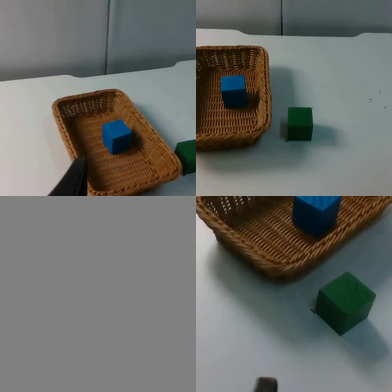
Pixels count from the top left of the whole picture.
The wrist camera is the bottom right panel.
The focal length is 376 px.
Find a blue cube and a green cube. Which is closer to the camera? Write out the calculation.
Blue cube: at (316, 208), depth ~ 51.8 cm
Green cube: at (345, 302), depth ~ 44.3 cm
Compare the depths: 44.3 < 51.8
Closer: green cube
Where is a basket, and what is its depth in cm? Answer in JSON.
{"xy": [248, 246], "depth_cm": 46.8}
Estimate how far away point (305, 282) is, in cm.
52.4
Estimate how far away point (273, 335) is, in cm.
47.2
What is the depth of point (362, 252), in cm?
56.1
